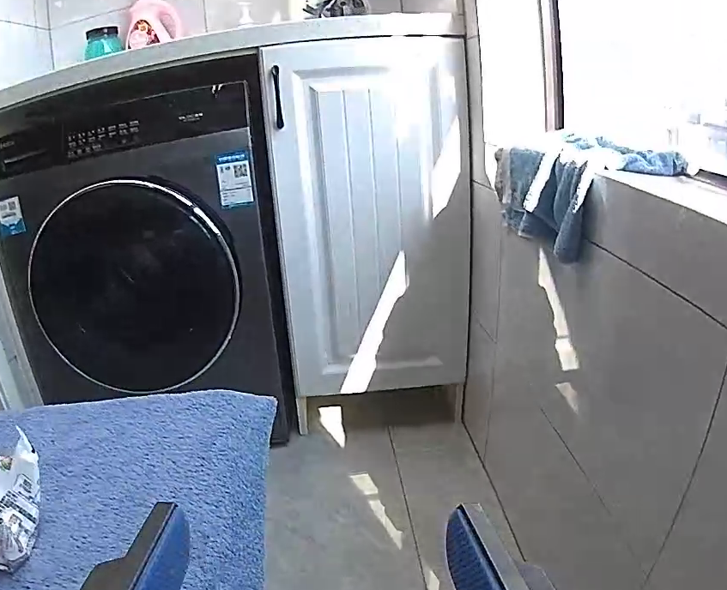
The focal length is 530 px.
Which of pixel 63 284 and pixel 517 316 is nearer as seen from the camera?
pixel 517 316

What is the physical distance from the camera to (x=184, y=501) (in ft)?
1.321

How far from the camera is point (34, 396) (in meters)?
1.120

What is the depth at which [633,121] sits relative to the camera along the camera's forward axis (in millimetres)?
730

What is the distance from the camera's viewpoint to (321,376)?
4.007 ft

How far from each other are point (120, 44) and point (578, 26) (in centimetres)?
127.4

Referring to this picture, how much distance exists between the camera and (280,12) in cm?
146.5

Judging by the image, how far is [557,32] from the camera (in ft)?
2.957

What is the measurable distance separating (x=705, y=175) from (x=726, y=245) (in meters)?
0.265

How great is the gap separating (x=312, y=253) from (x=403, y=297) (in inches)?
8.78

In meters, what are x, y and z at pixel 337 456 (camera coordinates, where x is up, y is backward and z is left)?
(-0.380, -1.204, 0.059)

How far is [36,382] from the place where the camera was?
3.635 ft

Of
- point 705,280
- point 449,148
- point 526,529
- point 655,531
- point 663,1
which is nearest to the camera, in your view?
point 705,280

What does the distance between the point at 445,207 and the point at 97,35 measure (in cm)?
115.9

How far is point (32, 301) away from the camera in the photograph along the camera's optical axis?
1027 millimetres

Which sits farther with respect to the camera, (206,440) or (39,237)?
(39,237)

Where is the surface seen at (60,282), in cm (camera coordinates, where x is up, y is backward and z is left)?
(4.7, -101.5, 65.1)

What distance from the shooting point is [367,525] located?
99.0 centimetres

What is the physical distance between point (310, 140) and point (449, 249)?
1.229 ft

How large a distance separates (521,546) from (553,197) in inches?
25.15

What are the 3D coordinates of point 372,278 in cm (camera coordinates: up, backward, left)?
(3.6, -114.9, -2.1)

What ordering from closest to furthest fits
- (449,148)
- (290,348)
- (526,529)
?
(526,529) → (449,148) → (290,348)

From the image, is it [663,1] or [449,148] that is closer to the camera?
[663,1]
